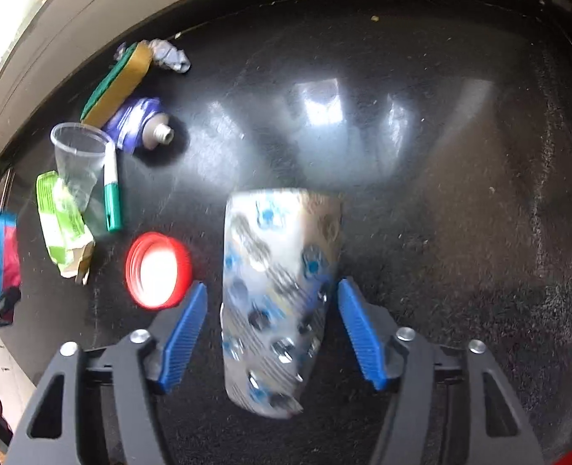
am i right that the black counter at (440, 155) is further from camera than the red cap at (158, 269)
No.
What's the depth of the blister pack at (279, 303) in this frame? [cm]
9.6 centimetres.
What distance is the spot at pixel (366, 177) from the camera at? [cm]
14.6 centimetres.
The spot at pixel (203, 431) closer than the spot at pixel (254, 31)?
Yes.
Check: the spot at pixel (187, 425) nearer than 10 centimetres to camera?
No.
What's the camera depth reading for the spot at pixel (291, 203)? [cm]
9.2 centimetres.
